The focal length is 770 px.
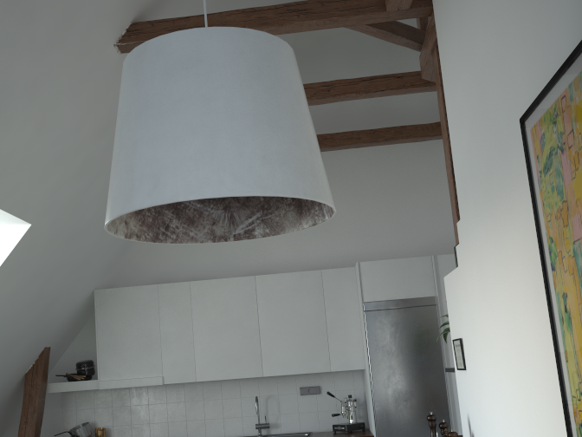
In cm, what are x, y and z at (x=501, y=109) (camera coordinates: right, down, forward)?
(84, -43, 315)

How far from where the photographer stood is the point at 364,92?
5.84 meters

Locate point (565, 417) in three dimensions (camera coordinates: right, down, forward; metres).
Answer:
(0.90, 0.65, 2.58)

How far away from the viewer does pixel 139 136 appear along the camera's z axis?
2107mm

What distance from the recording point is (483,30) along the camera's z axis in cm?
333

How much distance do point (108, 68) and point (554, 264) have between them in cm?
311

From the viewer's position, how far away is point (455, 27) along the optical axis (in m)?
3.90

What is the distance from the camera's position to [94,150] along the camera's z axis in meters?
5.22

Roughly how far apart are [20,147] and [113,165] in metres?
2.37

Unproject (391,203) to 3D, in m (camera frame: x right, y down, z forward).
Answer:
(0.96, -0.14, 7.48)

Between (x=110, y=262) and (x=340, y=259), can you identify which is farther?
(x=340, y=259)

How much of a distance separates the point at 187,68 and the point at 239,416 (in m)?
5.53

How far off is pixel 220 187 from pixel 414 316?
4.75 meters

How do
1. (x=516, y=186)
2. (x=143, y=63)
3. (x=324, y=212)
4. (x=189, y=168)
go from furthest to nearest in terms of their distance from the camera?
(x=516, y=186), (x=324, y=212), (x=143, y=63), (x=189, y=168)

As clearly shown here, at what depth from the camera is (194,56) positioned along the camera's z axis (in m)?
2.12

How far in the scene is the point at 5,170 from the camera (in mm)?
4328

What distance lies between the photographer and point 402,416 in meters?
6.34

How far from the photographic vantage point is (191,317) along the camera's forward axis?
6884 millimetres

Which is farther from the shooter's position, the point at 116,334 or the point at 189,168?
the point at 116,334

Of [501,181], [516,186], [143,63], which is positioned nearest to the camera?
[143,63]

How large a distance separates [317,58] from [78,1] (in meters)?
4.08

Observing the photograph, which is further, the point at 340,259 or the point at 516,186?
the point at 340,259

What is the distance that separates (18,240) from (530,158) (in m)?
3.53
